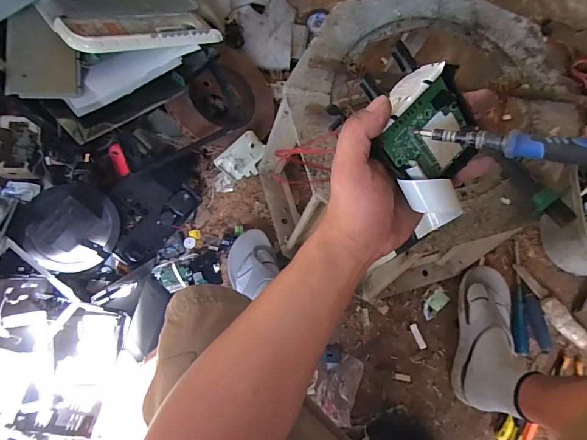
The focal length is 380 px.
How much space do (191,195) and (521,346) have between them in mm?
758

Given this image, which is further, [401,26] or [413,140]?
[401,26]

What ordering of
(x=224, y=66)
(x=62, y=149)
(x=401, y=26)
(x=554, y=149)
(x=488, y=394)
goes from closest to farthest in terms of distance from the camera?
(x=554, y=149), (x=401, y=26), (x=488, y=394), (x=62, y=149), (x=224, y=66)

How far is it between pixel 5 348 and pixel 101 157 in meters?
0.40

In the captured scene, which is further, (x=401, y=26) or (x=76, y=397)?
(x=76, y=397)

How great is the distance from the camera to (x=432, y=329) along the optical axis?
0.81 m

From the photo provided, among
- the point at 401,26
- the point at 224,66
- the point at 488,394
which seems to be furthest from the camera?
the point at 224,66

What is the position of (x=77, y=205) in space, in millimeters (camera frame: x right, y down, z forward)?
(-373, -25, 650)

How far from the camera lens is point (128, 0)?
707mm

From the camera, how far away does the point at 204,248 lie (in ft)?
2.78

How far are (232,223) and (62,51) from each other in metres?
0.45

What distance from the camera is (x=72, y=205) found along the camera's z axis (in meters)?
0.64

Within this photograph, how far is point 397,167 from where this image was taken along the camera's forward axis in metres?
0.27

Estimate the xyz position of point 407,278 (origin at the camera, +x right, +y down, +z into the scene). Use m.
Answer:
(0.247, 0.126, 0.817)

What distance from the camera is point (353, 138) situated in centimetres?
24.2

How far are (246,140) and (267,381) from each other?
0.63m

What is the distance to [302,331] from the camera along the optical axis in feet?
0.88

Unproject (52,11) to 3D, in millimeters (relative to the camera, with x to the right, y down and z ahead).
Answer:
(-399, -345, 623)

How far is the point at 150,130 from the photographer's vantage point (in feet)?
2.70

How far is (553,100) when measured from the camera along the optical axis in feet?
1.73

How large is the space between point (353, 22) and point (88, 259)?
65.2 cm

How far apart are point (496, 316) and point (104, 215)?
2.614ft

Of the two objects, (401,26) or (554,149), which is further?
(401,26)
